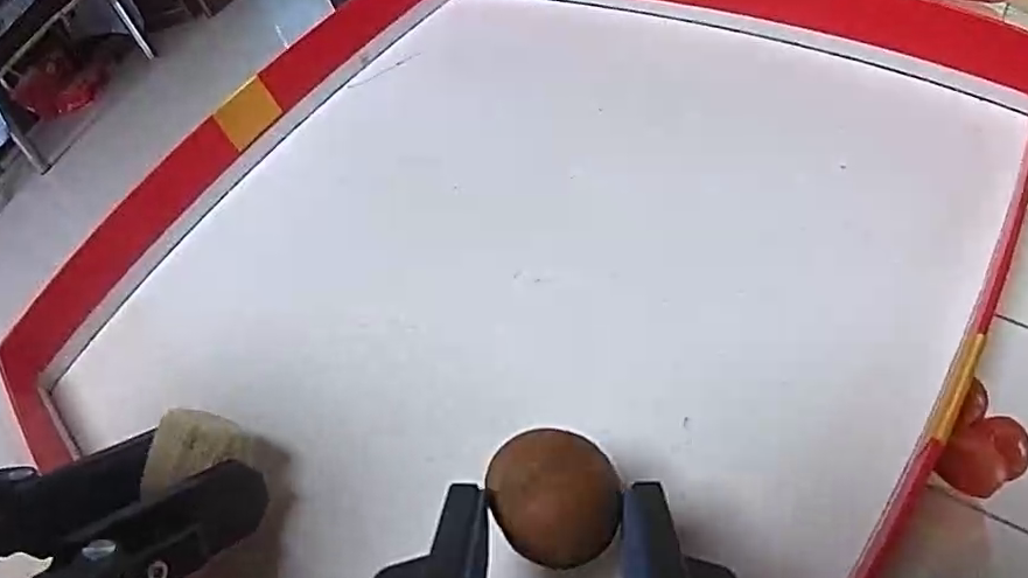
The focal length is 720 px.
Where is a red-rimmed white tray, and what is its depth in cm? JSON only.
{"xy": [703, 213], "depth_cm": 18.9}
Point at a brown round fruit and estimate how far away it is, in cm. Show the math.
Position in the image: (553, 487)
Edge pixels: (533, 430), (578, 565)
Apparent size = √((578 - 533)² + (565 - 430)²) = 142 px
Real size ≈ 2.6 cm
Depth = focal length · real size / apparent size = 720 · 2.6 / 142 = 13.2 cm
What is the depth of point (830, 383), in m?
0.150
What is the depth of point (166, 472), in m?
0.152
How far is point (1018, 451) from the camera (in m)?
0.130
